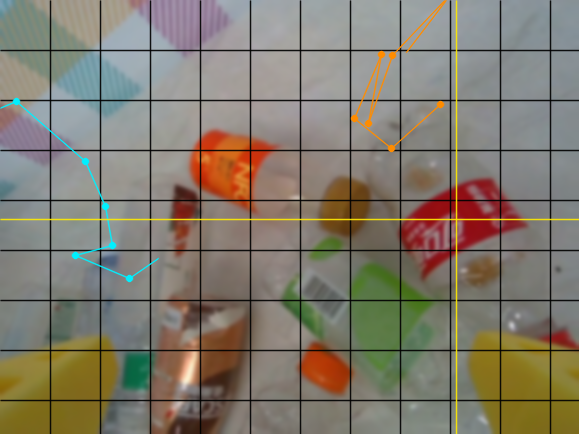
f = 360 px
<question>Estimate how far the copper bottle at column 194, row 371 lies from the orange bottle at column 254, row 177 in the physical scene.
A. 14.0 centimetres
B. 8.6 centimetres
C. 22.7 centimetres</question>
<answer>A</answer>
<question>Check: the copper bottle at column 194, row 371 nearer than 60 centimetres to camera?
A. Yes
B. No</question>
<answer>A</answer>
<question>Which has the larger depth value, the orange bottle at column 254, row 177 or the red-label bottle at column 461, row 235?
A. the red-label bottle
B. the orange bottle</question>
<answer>B</answer>
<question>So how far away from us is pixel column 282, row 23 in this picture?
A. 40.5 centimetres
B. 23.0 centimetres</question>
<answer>A</answer>
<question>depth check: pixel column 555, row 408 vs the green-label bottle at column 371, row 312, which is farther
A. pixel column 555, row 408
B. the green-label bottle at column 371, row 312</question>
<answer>B</answer>
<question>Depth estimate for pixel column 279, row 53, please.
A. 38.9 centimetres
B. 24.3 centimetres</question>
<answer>A</answer>
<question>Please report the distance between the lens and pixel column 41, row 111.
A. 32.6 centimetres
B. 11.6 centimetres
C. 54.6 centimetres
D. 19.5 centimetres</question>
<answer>C</answer>
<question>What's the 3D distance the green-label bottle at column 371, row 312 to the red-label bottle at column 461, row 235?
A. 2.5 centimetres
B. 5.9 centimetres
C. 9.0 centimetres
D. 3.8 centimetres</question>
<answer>B</answer>
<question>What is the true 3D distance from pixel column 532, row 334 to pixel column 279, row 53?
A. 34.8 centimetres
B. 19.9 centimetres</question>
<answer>A</answer>
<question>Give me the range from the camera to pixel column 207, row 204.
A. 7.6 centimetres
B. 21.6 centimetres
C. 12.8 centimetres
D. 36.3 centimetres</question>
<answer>D</answer>
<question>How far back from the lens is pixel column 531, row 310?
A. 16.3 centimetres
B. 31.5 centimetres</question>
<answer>A</answer>
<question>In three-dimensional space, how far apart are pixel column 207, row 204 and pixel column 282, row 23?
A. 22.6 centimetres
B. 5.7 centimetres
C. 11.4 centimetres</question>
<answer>A</answer>
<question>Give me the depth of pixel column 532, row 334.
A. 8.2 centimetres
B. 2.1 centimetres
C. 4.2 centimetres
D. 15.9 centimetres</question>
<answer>D</answer>
